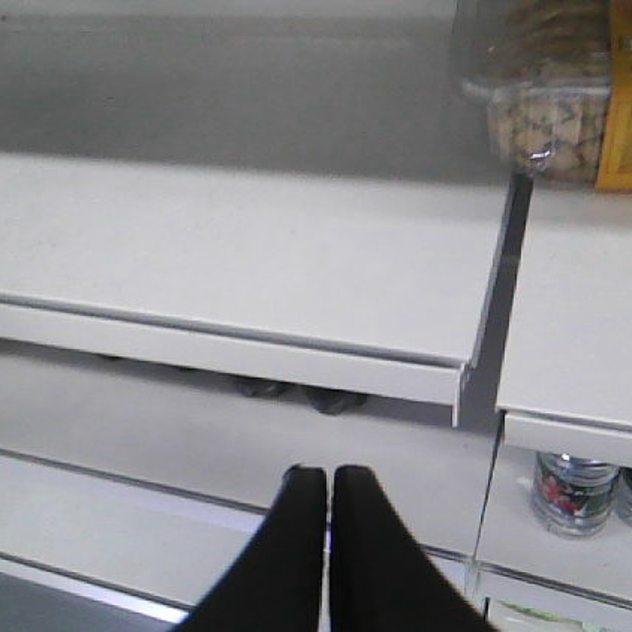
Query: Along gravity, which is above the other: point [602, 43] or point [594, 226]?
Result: point [602, 43]
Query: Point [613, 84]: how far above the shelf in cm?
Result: about 8.9 cm
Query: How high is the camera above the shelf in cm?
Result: about 32.8 cm
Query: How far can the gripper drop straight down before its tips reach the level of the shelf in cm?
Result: about 21.7 cm
